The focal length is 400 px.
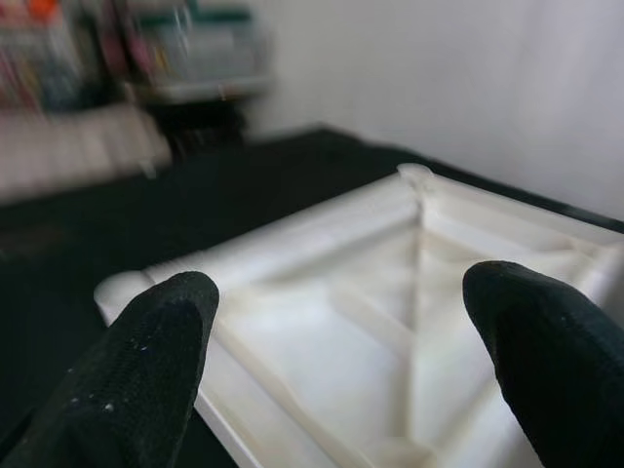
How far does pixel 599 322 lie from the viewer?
2.60 inches

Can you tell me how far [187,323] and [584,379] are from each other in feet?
0.235

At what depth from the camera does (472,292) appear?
99mm

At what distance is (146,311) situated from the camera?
73mm

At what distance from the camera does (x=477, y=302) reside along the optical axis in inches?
3.75

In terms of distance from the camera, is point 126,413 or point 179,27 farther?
point 179,27

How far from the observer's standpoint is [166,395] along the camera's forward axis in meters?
0.071

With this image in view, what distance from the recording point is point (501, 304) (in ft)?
0.277

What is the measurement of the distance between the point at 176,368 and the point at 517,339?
6.6 cm

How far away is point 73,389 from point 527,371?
7.8 centimetres

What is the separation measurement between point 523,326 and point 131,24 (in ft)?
3.433

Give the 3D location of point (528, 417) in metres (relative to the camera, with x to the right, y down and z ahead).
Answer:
(0.041, 0.035, 0.075)

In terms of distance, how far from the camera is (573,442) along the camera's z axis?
6.5 cm

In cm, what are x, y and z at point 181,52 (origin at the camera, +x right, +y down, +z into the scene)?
(-29.7, -40.8, 88.7)

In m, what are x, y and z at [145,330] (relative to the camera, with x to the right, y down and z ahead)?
(-0.029, 0.017, 0.069)

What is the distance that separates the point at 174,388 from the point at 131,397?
0.014 meters

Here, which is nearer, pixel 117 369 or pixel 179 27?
pixel 117 369

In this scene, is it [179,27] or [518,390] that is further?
[179,27]

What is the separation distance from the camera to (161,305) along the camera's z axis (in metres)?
0.075

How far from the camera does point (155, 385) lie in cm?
6.7
